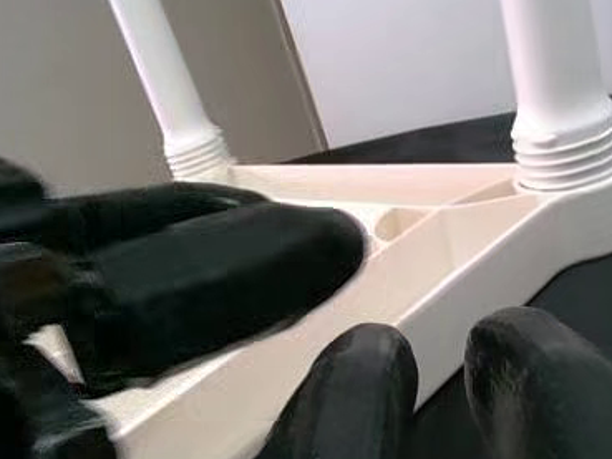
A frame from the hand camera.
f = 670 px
- depth of pixel (385, 358)
I need it in mm. Reply in plain English.
- About 77 millimetres.
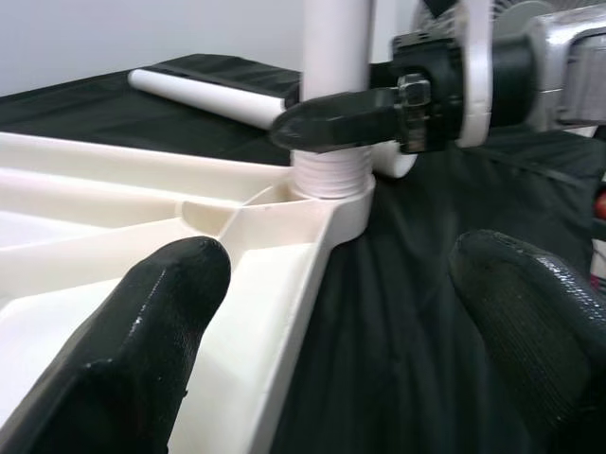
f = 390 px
- depth of pixel (373, 296)
I need it in mm. Reply in plain English.
- About 208 millimetres.
